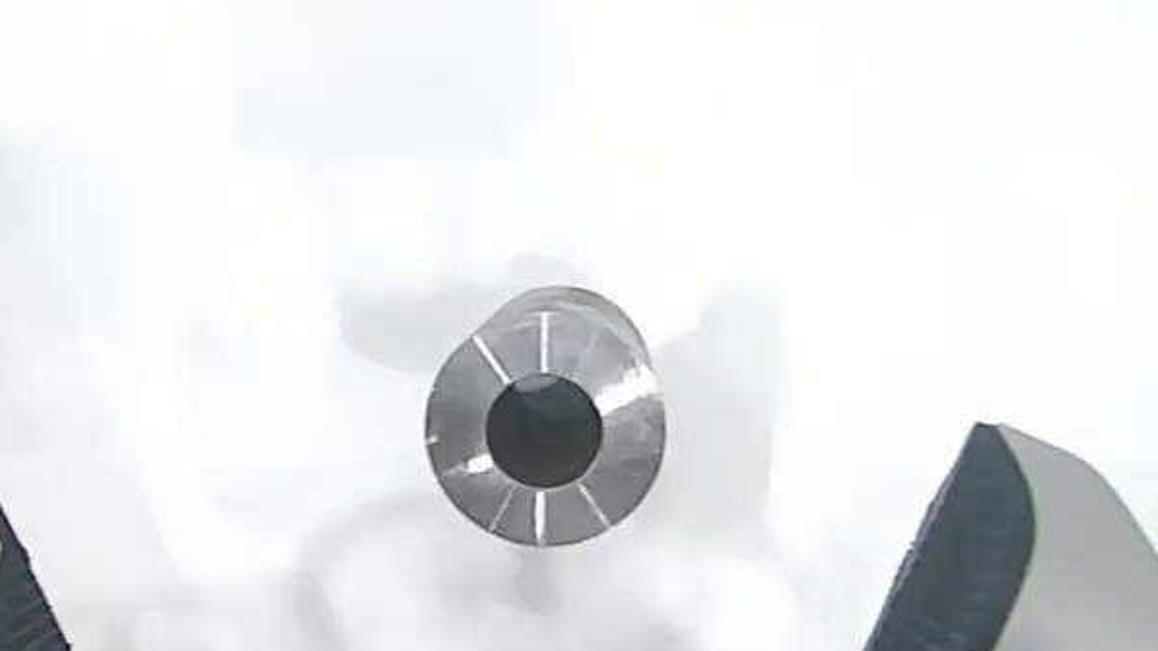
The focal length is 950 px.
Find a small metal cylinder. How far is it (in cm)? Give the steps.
Pixel: (544, 444)
Opposite edges: (461, 512), (639, 335)
Apparent size = sqrt((639 - 461)^2 + (512 - 335)^2) = 251 px
True size: about 3.8 cm
Depth = focal length * true size / apparent size = 950 * 3.8 / 251 = 14.4 cm
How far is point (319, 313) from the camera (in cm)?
20.0
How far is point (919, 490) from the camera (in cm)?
19.6
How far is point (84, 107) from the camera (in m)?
0.194
